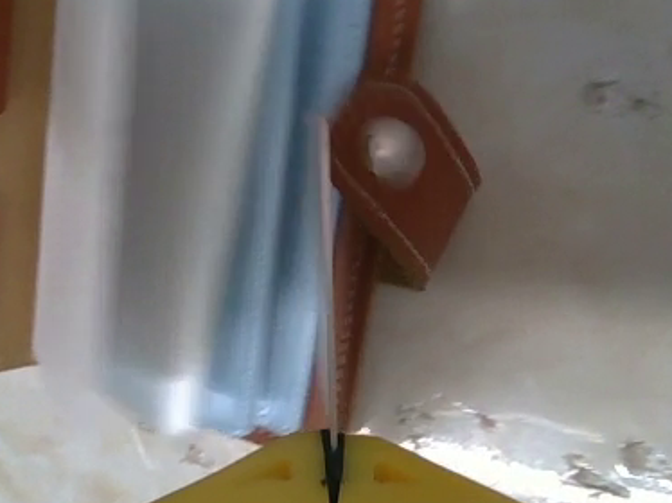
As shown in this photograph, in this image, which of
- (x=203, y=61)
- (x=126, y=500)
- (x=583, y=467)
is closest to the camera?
(x=203, y=61)

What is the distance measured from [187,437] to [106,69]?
91 millimetres

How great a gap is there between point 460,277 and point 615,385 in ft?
0.120

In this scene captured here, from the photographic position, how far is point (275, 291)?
0.130 m

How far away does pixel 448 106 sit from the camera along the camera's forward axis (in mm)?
142

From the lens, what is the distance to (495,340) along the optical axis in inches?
5.79

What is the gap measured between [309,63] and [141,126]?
0.034 m

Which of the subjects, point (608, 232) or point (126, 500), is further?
point (126, 500)

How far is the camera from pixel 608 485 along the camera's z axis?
0.475 feet

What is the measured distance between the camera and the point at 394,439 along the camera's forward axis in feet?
0.519

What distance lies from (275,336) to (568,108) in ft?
0.231

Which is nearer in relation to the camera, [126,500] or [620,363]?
[620,363]

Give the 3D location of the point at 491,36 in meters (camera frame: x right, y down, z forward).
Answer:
(0.031, -0.042, 0.136)

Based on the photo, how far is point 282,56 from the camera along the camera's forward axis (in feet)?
0.398

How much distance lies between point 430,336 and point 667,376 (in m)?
0.046

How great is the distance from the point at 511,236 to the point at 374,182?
37 millimetres

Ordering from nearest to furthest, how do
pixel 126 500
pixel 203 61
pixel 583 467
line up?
pixel 203 61 < pixel 583 467 < pixel 126 500

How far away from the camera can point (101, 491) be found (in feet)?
0.617

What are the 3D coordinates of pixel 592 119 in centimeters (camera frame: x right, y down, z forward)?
(4.9, -2.5, 13.3)

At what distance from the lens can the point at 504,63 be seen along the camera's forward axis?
0.137 meters

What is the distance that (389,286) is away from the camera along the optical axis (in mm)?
153

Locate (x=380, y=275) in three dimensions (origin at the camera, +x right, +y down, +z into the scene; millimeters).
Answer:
(9, 5, 151)

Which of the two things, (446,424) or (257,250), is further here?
(446,424)
